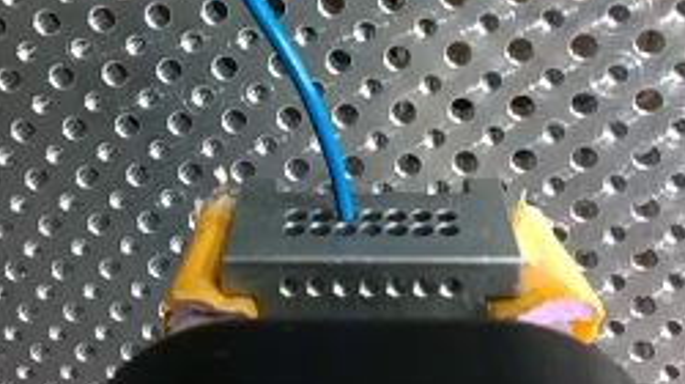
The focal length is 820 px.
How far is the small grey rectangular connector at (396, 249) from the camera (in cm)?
12.0
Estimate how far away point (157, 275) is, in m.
0.322
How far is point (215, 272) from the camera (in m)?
0.126
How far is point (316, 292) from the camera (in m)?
0.123
